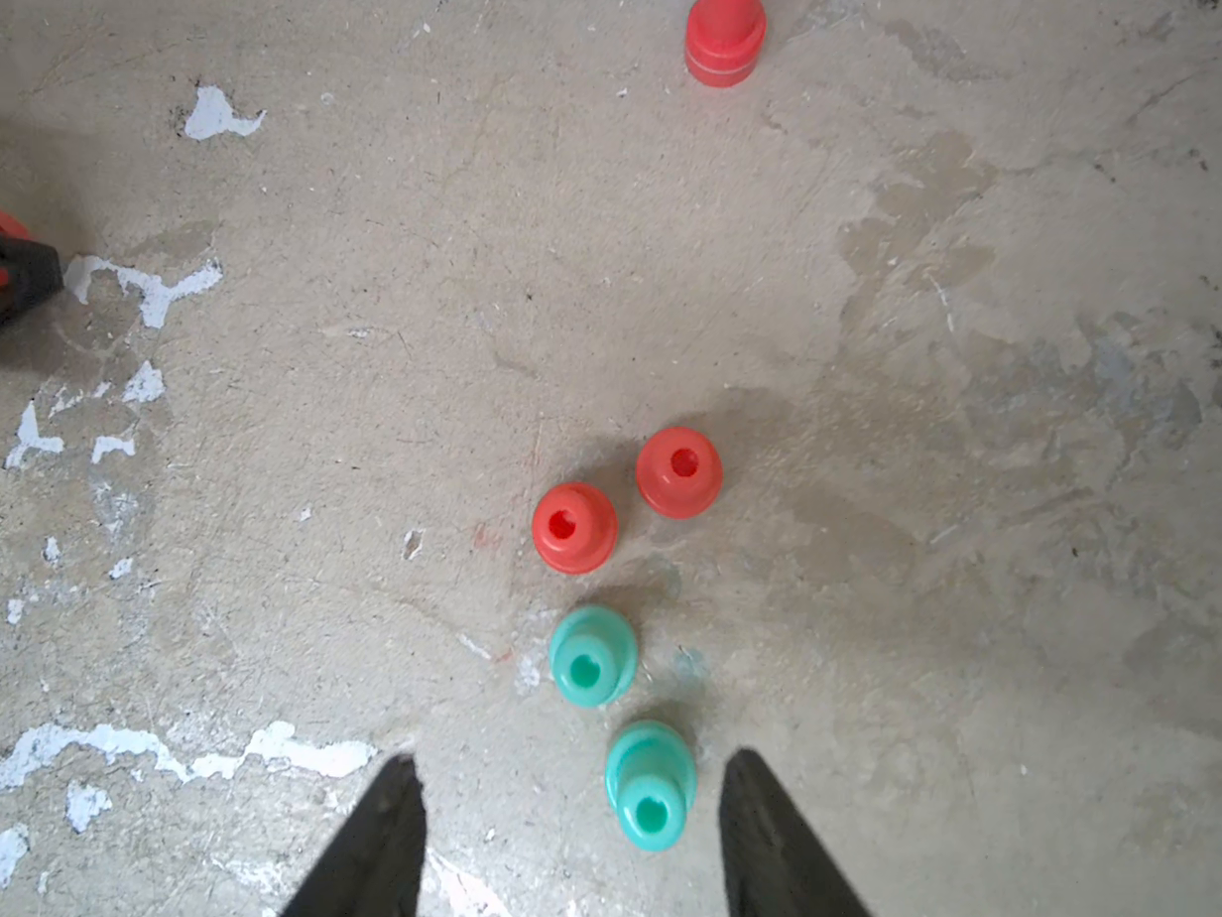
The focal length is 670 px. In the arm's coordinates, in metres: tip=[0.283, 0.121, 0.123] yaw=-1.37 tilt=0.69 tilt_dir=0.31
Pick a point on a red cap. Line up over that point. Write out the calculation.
Red cap: at (680, 468)
Spot straight below the gripper: (598, 694)
Gap right in the image ≈ 0.023 m
Gap up in the image ≈ 0.056 m
Image right, in the arm's axes = (cos(yaw), sin(yaw)) = (cos(-1.37), sin(-1.37)) = (0.199, -0.980)
Image up, in the arm's axes = (-sin(yaw), cos(yaw)) = (0.980, 0.199)
Move = gap right · image right + gap up · image up = 0.023 · (0.199, -0.980) + 0.056 · (0.980, 0.199) = (0.059, -0.011) m
Goal = tip + move = (0.283, 0.121) + (0.059, -0.011) = (0.342, 0.110) m
Distance to move = √(0.059² + (-0.011)²) = 0.060 m
Lined up to begin with (within 0.02 m)? 0.060 ≥ 0.02, so no
